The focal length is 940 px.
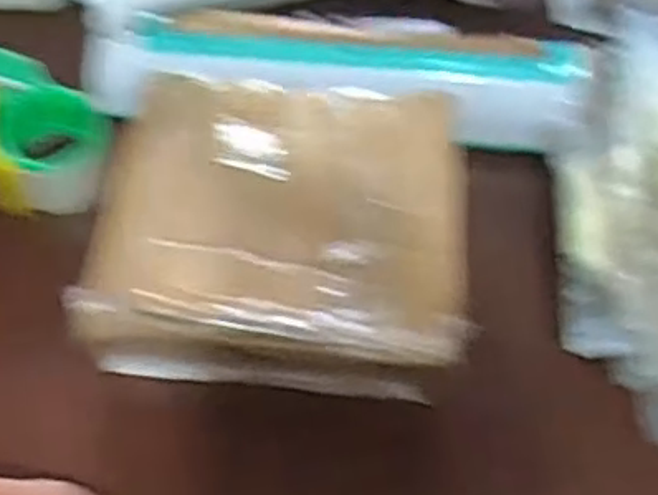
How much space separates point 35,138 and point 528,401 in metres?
0.409

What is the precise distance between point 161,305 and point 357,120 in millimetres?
214

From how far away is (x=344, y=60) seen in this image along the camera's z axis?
0.724 metres

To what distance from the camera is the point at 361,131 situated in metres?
0.691

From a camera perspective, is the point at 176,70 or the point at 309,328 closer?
the point at 309,328

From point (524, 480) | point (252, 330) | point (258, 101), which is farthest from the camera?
point (258, 101)

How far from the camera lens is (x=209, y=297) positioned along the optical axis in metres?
0.589

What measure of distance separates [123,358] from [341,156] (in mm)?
208

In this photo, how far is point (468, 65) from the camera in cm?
72.1

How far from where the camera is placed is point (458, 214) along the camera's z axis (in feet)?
2.131

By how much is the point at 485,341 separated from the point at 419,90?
0.196 m

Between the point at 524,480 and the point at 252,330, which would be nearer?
the point at 252,330

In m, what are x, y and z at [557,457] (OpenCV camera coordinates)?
(0.152, 0.139, 0.629)

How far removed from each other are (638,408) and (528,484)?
0.295 feet

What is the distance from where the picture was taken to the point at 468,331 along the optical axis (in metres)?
0.602

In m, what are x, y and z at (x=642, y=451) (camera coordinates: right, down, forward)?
(0.202, 0.131, 0.612)

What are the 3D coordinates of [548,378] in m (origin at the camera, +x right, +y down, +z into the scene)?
(0.146, 0.087, 0.632)

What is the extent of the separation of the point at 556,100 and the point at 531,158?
0.154 ft

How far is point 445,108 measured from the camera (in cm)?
70.9

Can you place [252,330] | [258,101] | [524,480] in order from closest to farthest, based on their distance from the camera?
[252,330], [524,480], [258,101]

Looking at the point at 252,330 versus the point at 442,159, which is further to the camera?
the point at 442,159

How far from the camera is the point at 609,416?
617 mm

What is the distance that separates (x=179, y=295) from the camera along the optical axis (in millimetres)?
590
